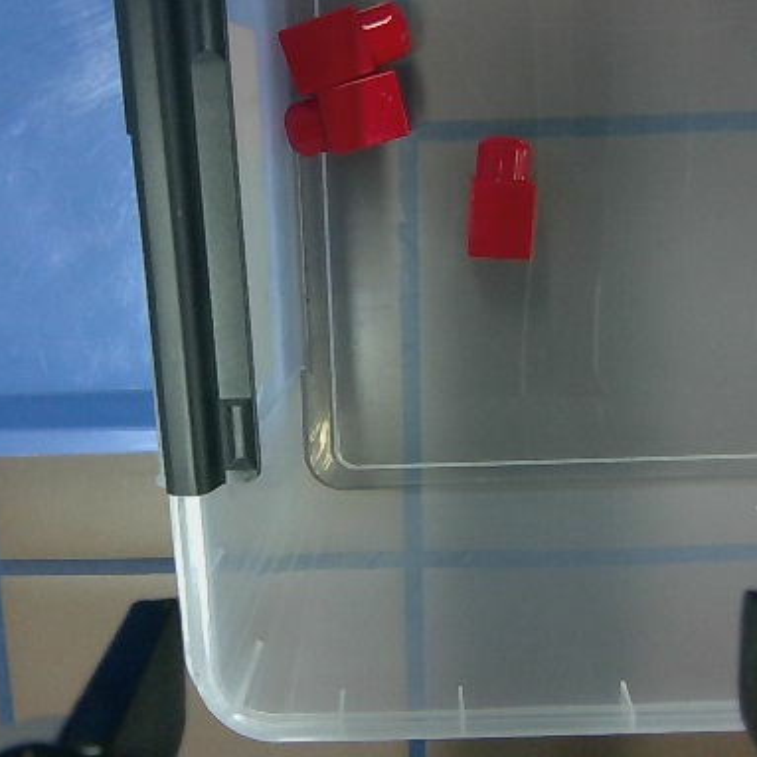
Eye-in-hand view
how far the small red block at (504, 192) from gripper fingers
297 millimetres, roughly.
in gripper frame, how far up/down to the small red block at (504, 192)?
It's 72 millimetres up.
